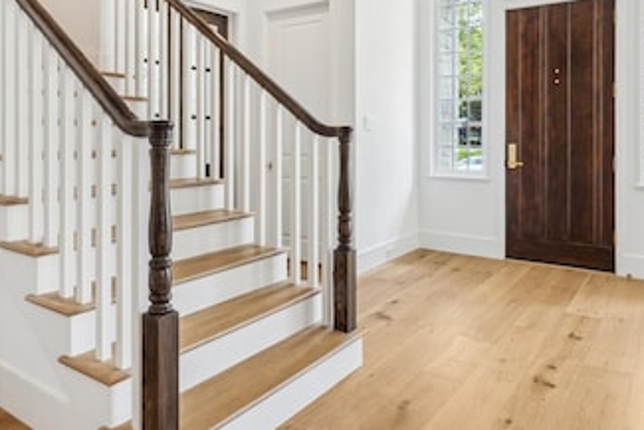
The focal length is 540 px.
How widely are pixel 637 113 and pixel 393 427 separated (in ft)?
11.2

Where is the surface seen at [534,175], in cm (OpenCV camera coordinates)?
(183, -38, 490)

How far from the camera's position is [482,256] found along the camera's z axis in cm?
519

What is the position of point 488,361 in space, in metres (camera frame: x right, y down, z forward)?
(0.83, 0.72, 2.99)

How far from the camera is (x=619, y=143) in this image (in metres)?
4.50

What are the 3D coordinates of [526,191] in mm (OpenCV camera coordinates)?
(1768, -246, 4947)

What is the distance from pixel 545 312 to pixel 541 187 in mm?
1486

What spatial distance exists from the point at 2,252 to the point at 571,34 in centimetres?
447

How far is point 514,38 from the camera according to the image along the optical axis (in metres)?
4.79

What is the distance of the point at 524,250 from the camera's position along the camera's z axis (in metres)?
5.02

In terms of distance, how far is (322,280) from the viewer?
3.02 meters

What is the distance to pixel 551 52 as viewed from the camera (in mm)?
4647

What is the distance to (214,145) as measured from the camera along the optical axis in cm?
329

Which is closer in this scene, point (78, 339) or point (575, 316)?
point (78, 339)

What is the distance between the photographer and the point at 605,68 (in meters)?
4.46

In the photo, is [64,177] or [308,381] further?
[308,381]

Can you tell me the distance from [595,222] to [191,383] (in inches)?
148

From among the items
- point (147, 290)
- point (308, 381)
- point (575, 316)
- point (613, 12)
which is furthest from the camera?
point (613, 12)

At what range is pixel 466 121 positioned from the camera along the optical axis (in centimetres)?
517

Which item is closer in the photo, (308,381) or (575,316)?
(308,381)

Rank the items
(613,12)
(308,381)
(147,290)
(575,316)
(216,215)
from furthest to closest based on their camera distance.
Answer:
(613,12) → (575,316) → (216,215) → (308,381) → (147,290)

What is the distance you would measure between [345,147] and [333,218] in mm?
372

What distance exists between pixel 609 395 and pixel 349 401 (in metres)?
1.16
